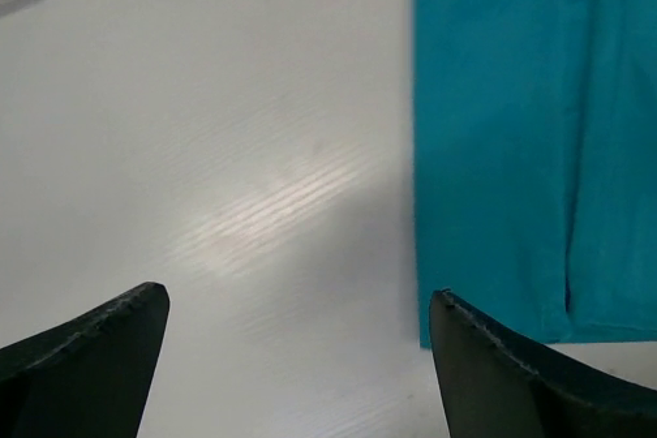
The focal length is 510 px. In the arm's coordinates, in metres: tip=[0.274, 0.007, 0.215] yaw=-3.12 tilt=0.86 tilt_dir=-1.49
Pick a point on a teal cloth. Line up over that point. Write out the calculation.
Teal cloth: pixel (574, 46)
Where the gripper would land: (329, 260)
Gap right in the image ≈ 0.158 m
Gap up in the image ≈ 0.140 m
Image right, in the arm's axes = (cos(yaw), sin(yaw)) = (cos(-3.12), sin(-3.12)) = (-1.000, -0.022)
Image up, in the arm's axes = (-sin(yaw), cos(yaw)) = (0.022, -1.000)
Move = gap right * image right + gap up * image up = 0.158 * (-1.000, -0.022) + 0.140 * (0.022, -1.000) = (-0.155, -0.143) m
New position = tip + move = (0.274, 0.007) + (-0.155, -0.143) = (0.119, -0.136) m
Distance to move = sqrt((-0.155)^2 + (-0.143)^2) = 0.211 m
Lined up already (within 0.02 m)? 0.211 >= 0.02, so no
